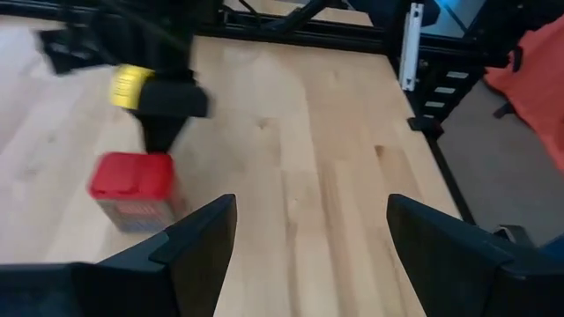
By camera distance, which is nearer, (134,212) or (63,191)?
(134,212)

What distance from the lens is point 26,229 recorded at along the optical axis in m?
0.281

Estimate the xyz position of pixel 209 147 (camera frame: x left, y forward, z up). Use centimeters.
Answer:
(9.9, 37.6, 1.8)

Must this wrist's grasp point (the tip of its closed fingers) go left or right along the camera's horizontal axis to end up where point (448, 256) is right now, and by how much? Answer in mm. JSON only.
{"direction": "right", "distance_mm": 32}

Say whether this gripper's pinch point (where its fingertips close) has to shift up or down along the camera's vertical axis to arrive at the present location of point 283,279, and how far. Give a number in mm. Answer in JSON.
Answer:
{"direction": "down", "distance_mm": 102}

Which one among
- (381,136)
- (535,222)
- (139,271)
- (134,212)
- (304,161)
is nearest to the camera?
(139,271)

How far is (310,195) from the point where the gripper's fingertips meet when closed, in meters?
0.249

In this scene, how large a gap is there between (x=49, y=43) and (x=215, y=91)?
9.88 inches

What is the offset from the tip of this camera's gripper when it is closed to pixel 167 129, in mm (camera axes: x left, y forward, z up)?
(118, 155, 49)

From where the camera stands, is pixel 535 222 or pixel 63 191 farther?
pixel 535 222

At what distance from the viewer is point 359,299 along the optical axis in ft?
0.948

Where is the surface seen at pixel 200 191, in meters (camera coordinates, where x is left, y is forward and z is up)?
(0.099, 0.336, -0.036)

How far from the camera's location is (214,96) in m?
0.436

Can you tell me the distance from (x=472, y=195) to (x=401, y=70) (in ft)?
3.896

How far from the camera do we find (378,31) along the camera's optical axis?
1.974ft

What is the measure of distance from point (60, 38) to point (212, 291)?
224 mm

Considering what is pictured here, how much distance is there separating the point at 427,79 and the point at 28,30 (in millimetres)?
754

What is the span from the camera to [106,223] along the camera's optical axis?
0.972 feet

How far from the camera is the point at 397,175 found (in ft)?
1.299

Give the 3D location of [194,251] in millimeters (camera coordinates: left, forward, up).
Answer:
(22, 69, -22)

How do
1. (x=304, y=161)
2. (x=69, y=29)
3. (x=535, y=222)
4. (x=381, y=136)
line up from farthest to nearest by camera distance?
(x=535, y=222) > (x=381, y=136) > (x=304, y=161) > (x=69, y=29)

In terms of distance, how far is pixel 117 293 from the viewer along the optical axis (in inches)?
1.68

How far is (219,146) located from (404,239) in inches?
12.47

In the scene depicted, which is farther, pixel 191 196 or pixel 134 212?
pixel 191 196

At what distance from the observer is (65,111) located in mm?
377

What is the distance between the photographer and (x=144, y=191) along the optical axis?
24.0 cm

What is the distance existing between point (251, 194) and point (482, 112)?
2.068 metres
